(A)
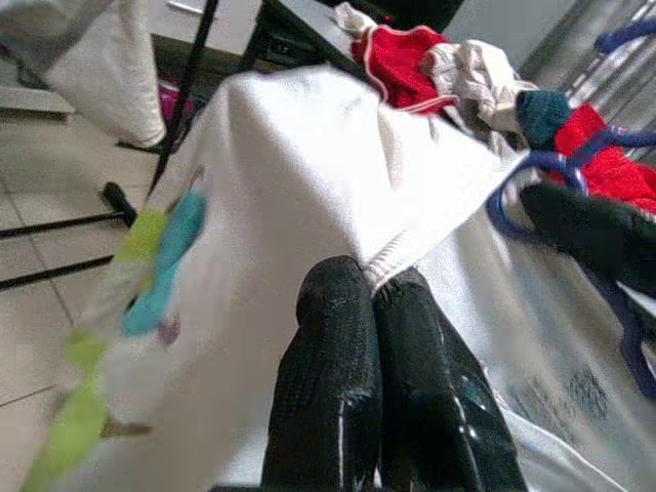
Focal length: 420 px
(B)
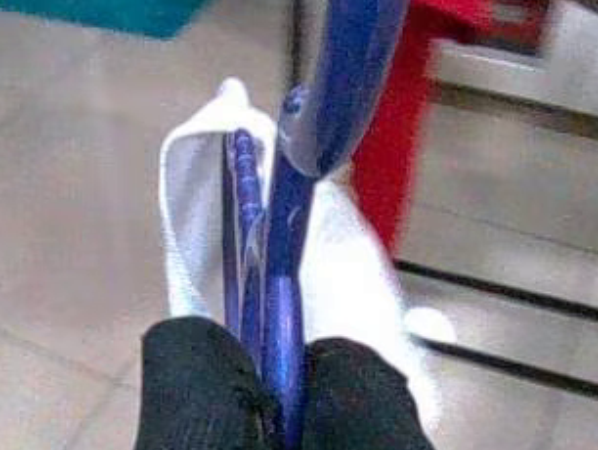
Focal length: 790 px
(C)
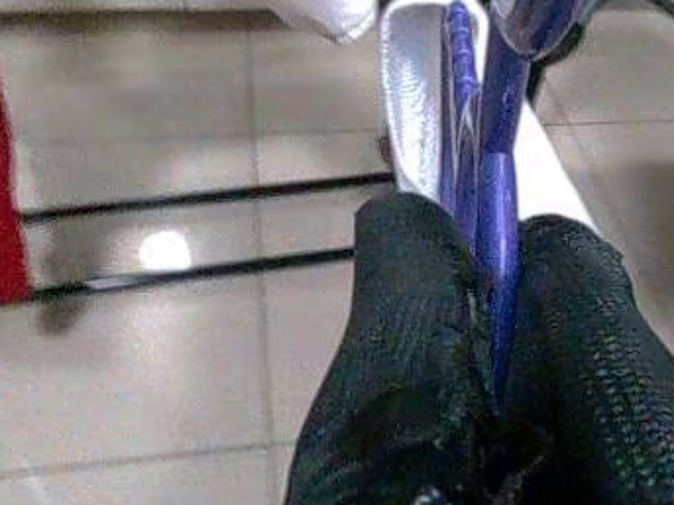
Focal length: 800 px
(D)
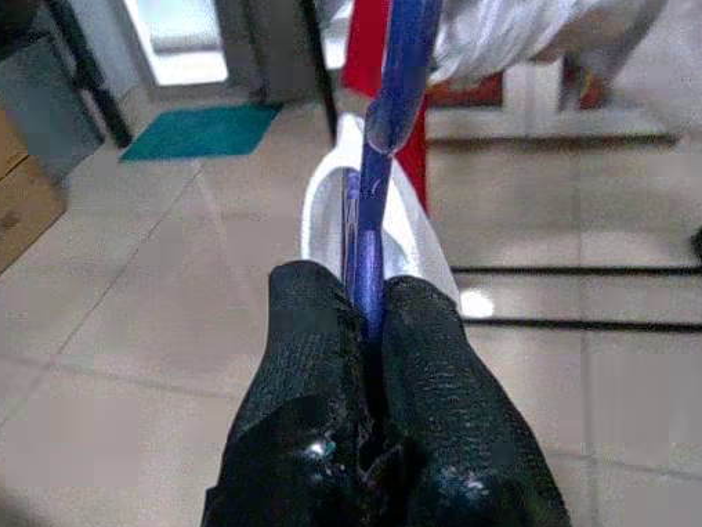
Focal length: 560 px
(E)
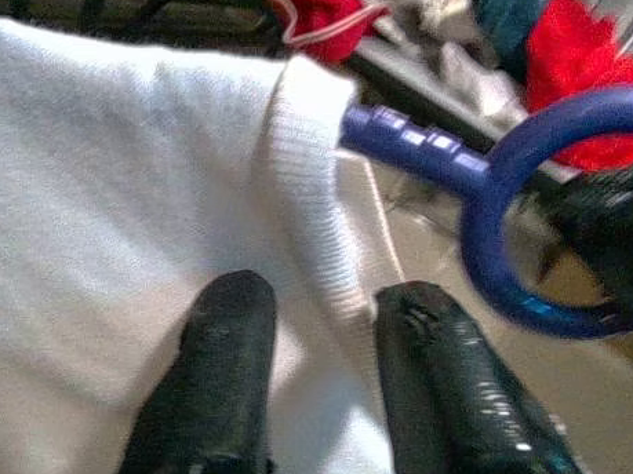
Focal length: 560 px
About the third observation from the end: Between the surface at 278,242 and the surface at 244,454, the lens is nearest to the surface at 244,454.
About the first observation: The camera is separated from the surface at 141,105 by 667 mm.
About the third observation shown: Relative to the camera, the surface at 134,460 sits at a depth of 905 mm.
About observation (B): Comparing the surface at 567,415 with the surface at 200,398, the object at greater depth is the surface at 567,415.
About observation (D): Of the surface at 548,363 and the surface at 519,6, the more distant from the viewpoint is the surface at 548,363.
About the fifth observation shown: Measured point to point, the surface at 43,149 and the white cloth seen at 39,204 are 10 mm apart.
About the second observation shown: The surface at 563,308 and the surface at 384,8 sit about 1157 mm from each other.
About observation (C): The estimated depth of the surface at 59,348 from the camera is 994 mm.
